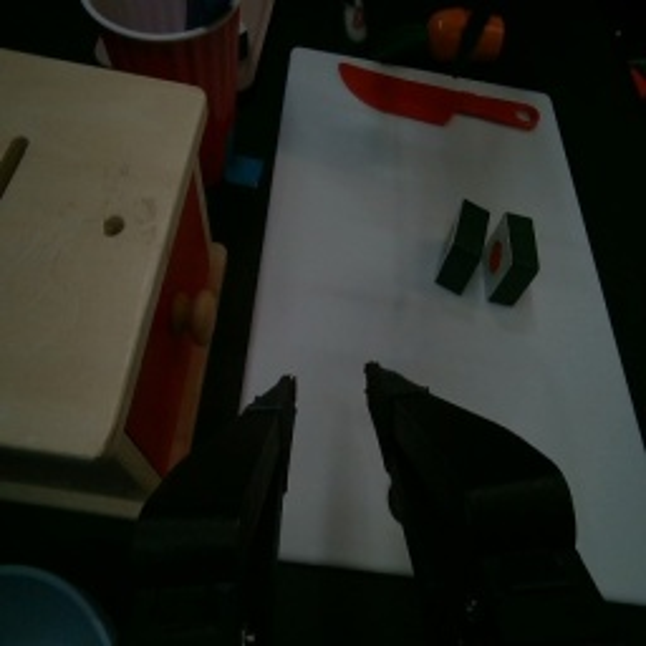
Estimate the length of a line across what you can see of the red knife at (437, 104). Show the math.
Physical size ≈ 18.7 cm
Opposite edges: (347, 84), (532, 125)
Apparent size = √((532 − 347)² + (125 − 84)²) = 189 px
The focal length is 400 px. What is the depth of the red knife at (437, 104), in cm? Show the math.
Distance from the camera = focal length × physical size ÷ apparent size = 400 × 18.7 ÷ 189 = 39.6 cm
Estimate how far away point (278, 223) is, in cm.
31.4
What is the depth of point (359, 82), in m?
0.39
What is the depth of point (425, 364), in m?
0.28
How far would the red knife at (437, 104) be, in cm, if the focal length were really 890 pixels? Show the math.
Distance from the camera = focal length × physical size ÷ apparent size = 890 × 18.7 ÷ 189 = 88.1 cm
